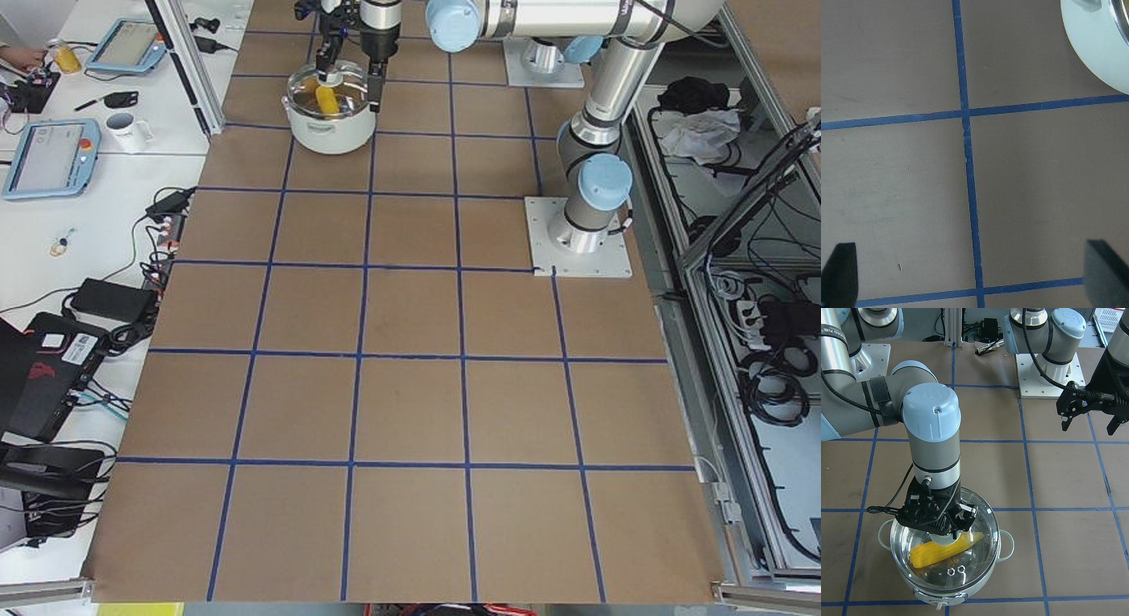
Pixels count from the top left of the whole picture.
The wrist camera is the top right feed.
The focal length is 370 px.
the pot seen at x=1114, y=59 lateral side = right
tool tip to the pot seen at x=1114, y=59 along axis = 22.2 cm
